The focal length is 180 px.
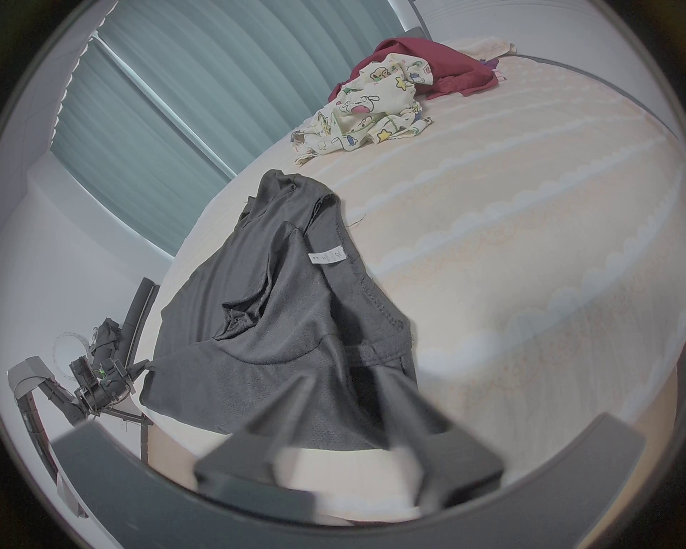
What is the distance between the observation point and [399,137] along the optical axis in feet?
0.736

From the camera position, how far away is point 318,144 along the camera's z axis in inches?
11.85

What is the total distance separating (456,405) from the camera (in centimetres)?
7.1

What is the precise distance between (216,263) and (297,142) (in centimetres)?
32.1

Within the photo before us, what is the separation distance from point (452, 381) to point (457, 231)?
0.097 meters

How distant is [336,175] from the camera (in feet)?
0.830

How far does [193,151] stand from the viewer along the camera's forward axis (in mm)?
1135

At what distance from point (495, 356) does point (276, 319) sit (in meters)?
0.173

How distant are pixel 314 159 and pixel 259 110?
1.346 meters

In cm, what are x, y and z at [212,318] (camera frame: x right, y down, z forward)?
(-18.6, 6.3, 22.7)

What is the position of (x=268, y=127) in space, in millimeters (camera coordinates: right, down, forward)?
(-582, -1151, 1154)

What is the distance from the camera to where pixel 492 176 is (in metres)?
0.120

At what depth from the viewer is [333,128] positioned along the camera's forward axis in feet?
0.861

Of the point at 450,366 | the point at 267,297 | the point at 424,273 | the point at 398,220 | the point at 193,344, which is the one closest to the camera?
the point at 450,366

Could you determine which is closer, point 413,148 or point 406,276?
point 406,276

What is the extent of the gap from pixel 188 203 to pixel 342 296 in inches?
88.55

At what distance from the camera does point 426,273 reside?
11.5 cm

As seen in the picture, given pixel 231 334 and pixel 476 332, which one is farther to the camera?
pixel 231 334

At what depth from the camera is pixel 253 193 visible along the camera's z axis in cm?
48.6

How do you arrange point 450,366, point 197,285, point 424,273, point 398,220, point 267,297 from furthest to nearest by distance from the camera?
point 197,285
point 267,297
point 398,220
point 424,273
point 450,366

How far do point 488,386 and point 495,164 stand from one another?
179 mm

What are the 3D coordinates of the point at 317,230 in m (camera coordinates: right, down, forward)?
(-0.028, -0.049, 0.200)
